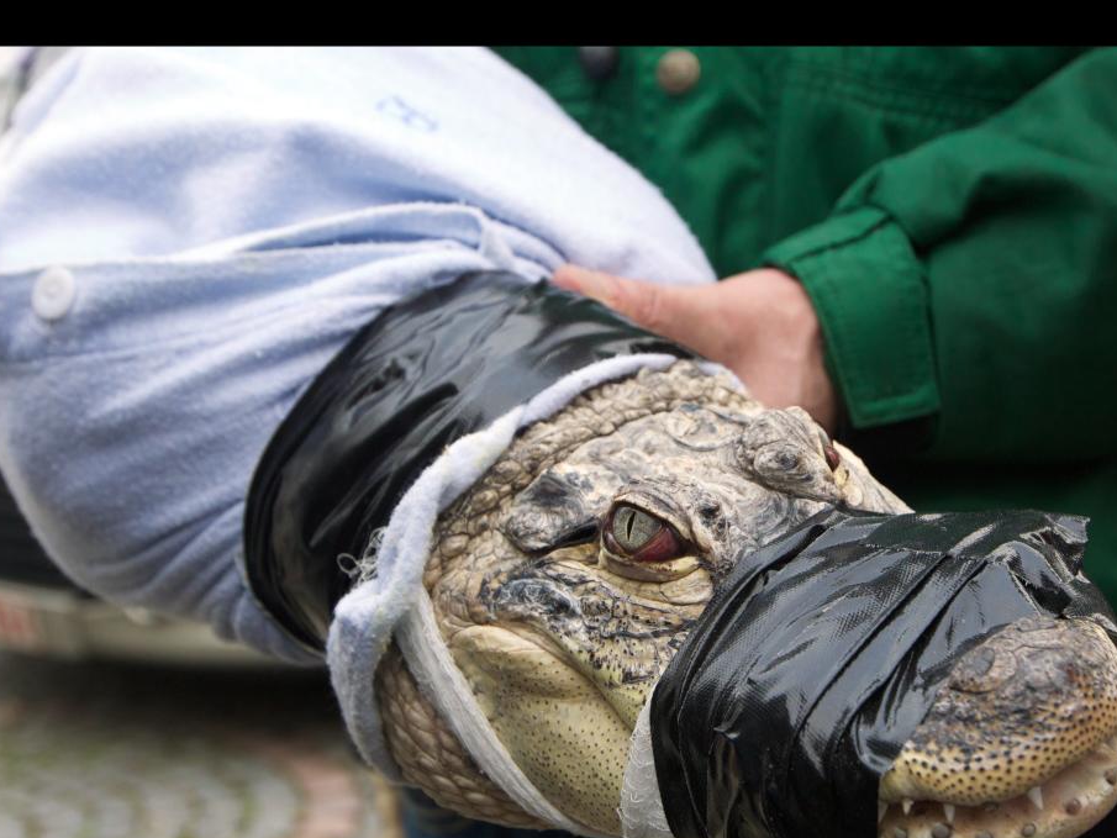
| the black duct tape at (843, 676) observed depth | 86.8 centimeters |
